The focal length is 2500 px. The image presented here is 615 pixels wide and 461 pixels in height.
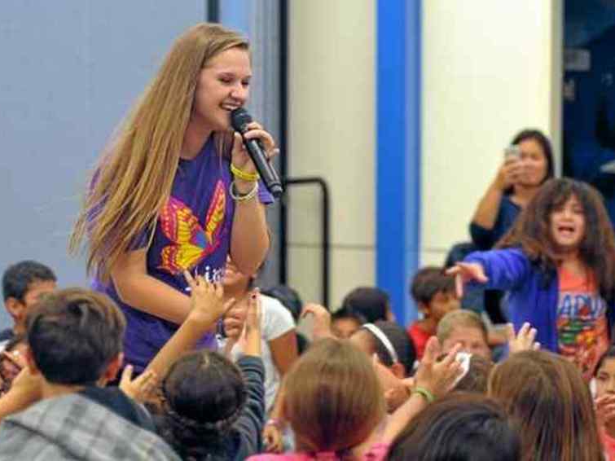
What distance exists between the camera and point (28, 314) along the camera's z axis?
19.4 feet

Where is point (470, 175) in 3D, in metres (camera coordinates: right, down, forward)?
(0.86, -0.29, 13.14)

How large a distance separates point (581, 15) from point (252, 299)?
22.2 feet

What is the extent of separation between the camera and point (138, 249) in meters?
6.75

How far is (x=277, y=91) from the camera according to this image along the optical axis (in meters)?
13.9

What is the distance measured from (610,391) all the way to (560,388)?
1.63 m

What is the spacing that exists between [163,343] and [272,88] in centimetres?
702

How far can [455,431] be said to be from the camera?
4.70 metres

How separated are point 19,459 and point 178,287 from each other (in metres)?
1.61

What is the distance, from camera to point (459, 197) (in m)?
13.2

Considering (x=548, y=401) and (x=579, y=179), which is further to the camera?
(x=579, y=179)

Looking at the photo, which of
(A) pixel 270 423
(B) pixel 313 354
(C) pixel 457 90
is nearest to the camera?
(B) pixel 313 354

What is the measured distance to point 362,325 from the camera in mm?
10325

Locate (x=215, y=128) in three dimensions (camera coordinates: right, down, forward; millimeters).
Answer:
(-254, -282, 6877)

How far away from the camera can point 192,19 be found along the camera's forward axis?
13.4m

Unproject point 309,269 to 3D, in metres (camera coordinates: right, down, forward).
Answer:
(0.01, 0.22, 14.00)

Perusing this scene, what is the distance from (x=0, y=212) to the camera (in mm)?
13460

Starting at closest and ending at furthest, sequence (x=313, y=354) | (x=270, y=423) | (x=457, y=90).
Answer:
(x=313, y=354) → (x=270, y=423) → (x=457, y=90)

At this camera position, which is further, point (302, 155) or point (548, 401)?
point (302, 155)

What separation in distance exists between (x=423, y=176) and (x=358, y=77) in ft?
2.25

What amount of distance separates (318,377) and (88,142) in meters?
7.79

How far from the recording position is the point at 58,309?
5696 mm

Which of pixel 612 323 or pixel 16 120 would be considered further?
pixel 16 120
